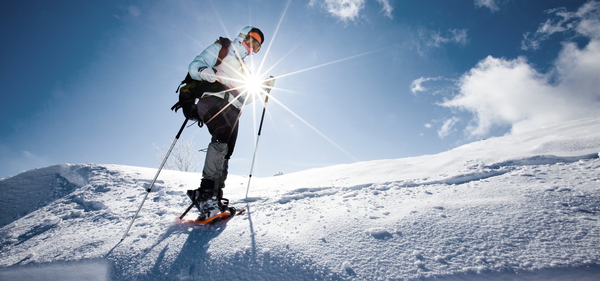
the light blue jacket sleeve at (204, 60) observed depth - 2.2m.
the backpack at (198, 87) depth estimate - 2.3m.
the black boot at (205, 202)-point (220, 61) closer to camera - The black boot at (205, 202).
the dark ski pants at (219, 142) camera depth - 2.2m.
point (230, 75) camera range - 2.4m.
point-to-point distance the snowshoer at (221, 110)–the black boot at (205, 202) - 0.8m.
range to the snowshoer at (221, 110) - 2.2m.
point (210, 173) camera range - 2.1m.
